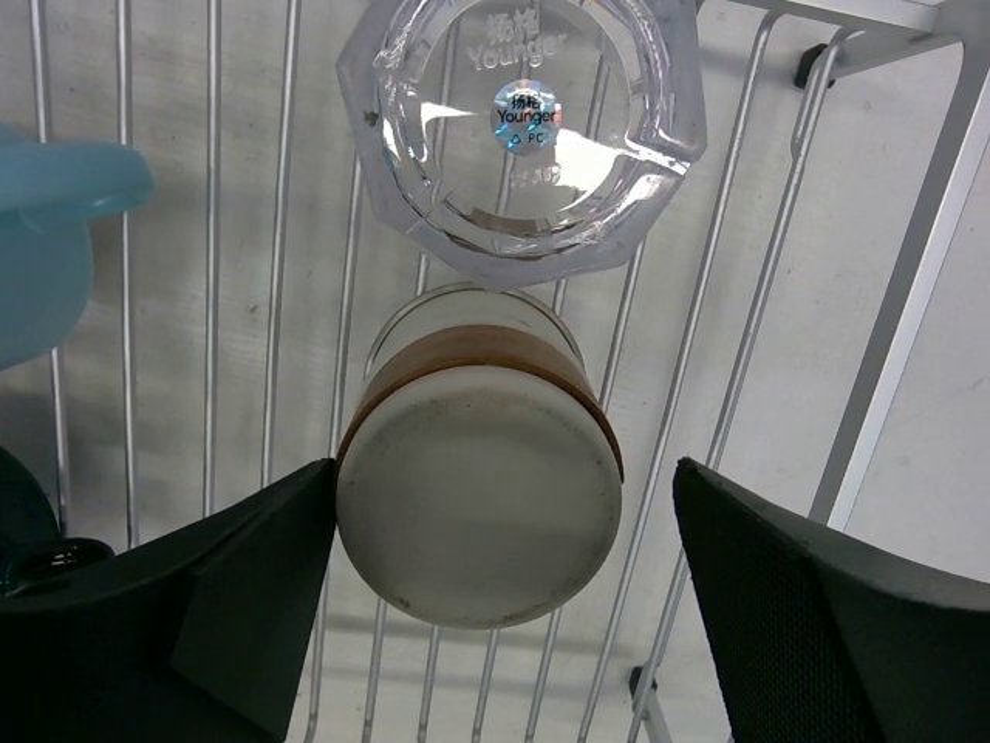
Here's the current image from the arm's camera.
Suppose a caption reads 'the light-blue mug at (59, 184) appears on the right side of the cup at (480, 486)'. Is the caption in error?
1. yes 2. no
1. yes
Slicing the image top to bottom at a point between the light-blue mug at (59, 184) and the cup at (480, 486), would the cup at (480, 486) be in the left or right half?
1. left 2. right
2. right
